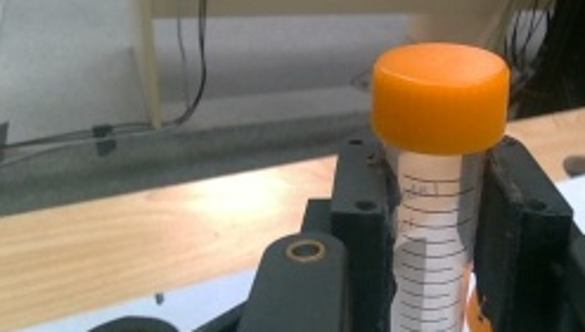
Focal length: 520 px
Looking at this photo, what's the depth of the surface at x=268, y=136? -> 158.2 centimeters
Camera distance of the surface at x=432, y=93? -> 8.0 centimeters
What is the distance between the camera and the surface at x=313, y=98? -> 178.4 centimeters
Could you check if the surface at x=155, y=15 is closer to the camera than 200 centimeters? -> yes
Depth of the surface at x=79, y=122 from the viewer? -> 158.5 centimeters
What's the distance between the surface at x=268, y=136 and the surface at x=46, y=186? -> 58.8 centimeters
